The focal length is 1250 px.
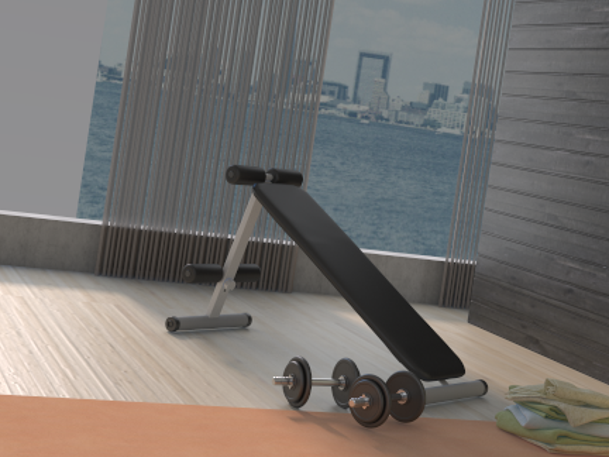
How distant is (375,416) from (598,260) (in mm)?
2065

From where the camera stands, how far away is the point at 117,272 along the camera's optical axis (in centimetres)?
667

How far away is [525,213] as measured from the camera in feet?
21.2

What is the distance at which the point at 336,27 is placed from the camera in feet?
119

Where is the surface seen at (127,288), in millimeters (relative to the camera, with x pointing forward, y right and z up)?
(6369, -891, -298)

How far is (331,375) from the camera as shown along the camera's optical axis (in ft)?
14.8

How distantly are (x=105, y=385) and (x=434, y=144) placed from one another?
105 feet

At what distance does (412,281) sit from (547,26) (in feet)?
5.81

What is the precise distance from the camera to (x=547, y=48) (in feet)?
21.0

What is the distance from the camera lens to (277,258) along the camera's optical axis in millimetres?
6969

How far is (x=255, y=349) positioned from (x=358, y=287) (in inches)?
23.3

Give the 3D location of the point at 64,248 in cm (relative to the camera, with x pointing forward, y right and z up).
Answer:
(663, -126, -10)

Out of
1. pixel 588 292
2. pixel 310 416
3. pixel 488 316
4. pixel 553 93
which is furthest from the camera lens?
pixel 488 316

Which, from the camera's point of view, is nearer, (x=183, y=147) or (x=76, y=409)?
(x=76, y=409)

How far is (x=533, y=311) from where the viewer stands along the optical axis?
6.29 m

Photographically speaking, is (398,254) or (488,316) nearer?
(488,316)

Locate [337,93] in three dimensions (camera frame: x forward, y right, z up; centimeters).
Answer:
(3627, 97, 393)

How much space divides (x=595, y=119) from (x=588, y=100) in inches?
4.9

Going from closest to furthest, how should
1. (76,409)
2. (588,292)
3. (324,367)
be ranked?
(76,409)
(324,367)
(588,292)

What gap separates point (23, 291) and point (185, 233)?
118 cm

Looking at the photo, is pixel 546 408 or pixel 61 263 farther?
pixel 61 263

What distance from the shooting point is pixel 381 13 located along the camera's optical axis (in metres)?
35.9

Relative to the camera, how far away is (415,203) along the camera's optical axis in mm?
36132
